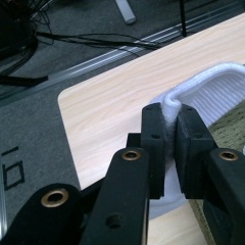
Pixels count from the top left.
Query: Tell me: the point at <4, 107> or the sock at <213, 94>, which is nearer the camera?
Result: The nearer one is the sock at <213, 94>.
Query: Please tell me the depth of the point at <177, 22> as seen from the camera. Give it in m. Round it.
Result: About 1.4 m.
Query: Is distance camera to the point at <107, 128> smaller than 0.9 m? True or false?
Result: true
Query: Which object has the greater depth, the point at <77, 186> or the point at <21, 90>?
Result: Looks like the point at <21, 90>.
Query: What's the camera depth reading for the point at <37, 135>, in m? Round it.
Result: The depth is 1.3 m.
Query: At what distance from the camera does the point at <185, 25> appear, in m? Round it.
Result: Close to 1.3 m.
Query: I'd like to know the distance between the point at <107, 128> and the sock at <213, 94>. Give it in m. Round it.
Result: About 0.3 m.
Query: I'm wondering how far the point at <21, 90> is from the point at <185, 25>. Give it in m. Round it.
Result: Estimated: 1.1 m.
